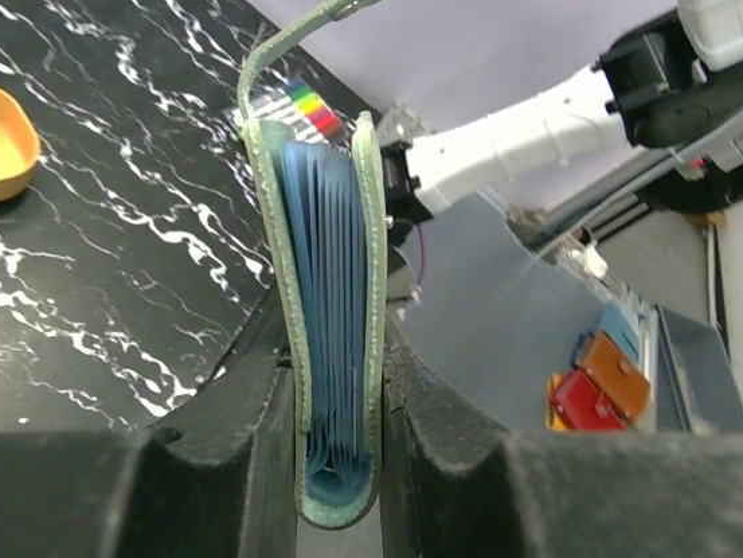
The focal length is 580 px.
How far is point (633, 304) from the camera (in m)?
0.981
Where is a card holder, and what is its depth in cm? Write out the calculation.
Location: (609, 369)
Edge pixels: (587, 344), (644, 409)
Span in pixels = √((644 − 587)² + (409 − 344)²) = 86 px
Real span ≈ 11.3 cm
Depth = focal length × real span / span in pixels = 580 × 11.3 / 86 = 76.2 cm
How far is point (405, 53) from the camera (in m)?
0.814
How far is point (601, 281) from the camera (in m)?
0.954
